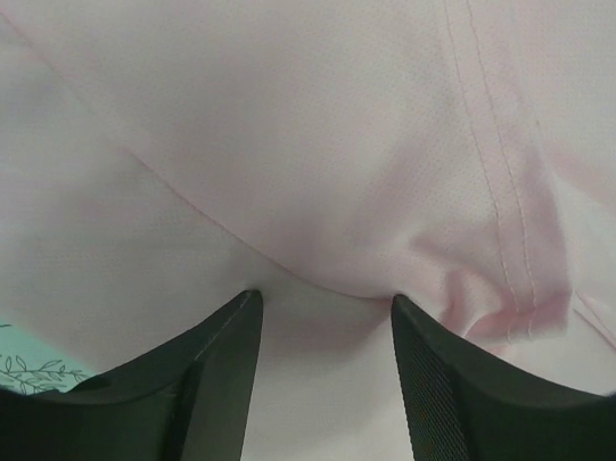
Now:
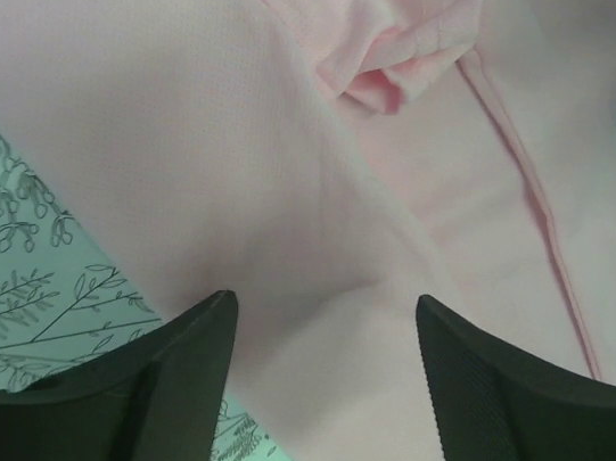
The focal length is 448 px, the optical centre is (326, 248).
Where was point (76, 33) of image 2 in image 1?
[122, 7]
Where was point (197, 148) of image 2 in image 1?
[247, 125]
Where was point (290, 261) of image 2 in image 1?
[346, 246]
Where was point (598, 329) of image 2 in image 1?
out of view
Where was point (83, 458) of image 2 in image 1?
on the gripper
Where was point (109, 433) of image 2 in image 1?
on the gripper
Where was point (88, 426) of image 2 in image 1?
on the gripper
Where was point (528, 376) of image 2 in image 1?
on the gripper
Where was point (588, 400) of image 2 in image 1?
on the gripper
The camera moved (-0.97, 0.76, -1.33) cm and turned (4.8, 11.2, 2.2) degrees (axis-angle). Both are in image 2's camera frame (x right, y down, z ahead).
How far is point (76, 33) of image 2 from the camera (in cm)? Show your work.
Same point in image 1: (122, 7)
Lens distortion: small
Without the rotation = (122, 7) rotated by (-4.8, -11.2, -2.2) degrees = (7, 39)
Parallax in x = 7 − 76 = -69 px
Pixels from centre = 7 − 326 = -319 px
Depth = (focal length × move right − pixels from centre × move ahead) / parallax = (448 × (-0.97) − (-319) × (-1.33)) / (-69) = (-434.56 − 424.27) / (-69) = -858.83 / (-69) = 12.4 cm
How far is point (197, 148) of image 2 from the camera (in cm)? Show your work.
Same point in image 1: (247, 125)
Lens distortion: small
Without the rotation = (247, 125) rotated by (-4.8, -11.2, -2.2) degrees = (151, 164)
Parallax in x = 151 − 197 = -46 px
Pixels from centre = 151 − 326 = -175 px
Depth = (focal length × move right − pixels from centre × move ahead) / parallax = (448 × (-0.97) − (-175) × (-1.33)) / (-46) = (-434.56 − 232.75) / (-46) = -667.31 / (-46) = 14.5 cm
